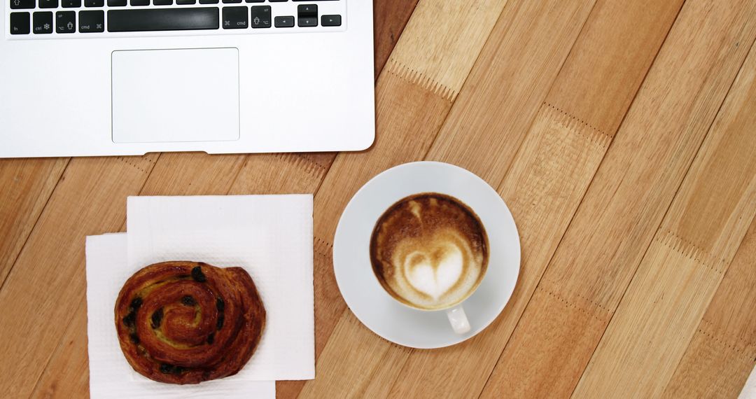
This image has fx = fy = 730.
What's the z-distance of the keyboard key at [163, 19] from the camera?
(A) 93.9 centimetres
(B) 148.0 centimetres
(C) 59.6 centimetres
C
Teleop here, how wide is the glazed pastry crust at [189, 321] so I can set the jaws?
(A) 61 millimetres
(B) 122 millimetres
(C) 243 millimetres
B
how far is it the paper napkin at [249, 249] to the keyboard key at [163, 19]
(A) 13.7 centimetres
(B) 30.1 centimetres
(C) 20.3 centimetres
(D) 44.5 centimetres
C
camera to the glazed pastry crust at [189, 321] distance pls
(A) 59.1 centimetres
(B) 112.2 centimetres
A
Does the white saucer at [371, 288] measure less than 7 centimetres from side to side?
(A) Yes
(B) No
B
